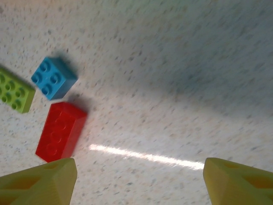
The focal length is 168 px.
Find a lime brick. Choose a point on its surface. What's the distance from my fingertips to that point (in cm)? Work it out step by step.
Where the fingertips would meet: pixel (139, 166), depth ≈ 9.3 cm
Lime brick: pixel (15, 91), depth ≈ 18.8 cm
Forward = object depth − fingertip depth = 18.8 − 9.3 = 9.5 cm
Right of the fingertips ≈ -14.0 cm
Down from the fingertips ≈ -4.8 cm
Distance = √(forward² + right² + down²) = √(9.5² + (-14.0)² + (-4.8)²) = 17.6 cm
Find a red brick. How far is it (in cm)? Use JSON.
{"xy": [61, 130], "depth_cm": 16.7}
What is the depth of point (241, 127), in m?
0.141
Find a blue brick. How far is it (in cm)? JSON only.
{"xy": [53, 77], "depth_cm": 16.2}
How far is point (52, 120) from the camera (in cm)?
16.7
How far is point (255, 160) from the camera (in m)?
0.142
